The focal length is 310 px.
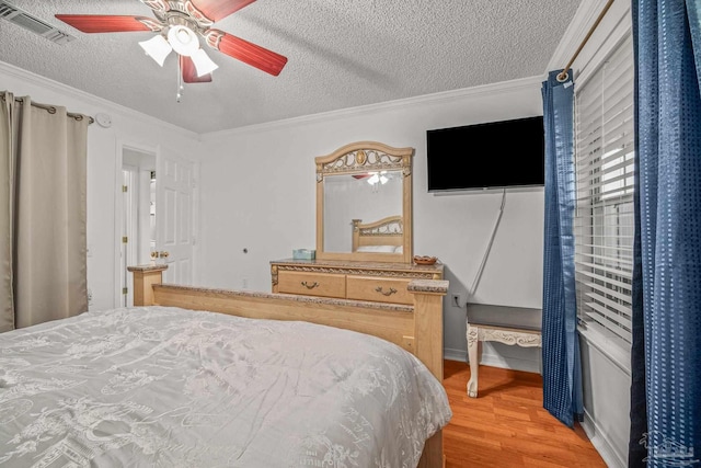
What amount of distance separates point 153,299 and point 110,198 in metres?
1.83

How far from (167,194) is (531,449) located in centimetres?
407

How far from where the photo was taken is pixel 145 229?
4656 mm

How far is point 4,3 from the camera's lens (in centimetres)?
170

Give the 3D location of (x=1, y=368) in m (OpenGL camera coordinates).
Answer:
(-1.16, -0.45, -1.02)

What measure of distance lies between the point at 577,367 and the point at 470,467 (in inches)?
35.6

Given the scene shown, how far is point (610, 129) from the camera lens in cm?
158

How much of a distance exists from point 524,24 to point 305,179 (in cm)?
240

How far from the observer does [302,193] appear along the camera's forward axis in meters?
3.59

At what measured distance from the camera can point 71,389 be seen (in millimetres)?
883

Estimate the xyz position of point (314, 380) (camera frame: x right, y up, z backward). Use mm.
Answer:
(-107, -440, -921)

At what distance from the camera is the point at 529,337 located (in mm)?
2148

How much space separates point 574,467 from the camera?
1.58 meters

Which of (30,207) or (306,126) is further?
(306,126)

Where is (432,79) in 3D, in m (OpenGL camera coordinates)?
(0.70, 1.33, -2.64)

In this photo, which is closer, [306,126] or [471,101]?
[471,101]

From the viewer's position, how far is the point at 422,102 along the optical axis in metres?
3.03

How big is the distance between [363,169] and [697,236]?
268 cm

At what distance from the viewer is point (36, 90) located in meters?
2.62

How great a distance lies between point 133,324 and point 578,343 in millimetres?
2499

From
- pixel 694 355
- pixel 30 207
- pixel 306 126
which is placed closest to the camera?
pixel 694 355

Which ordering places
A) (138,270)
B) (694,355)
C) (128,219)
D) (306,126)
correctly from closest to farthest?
(694,355), (138,270), (306,126), (128,219)

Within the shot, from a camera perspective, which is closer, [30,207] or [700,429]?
[700,429]
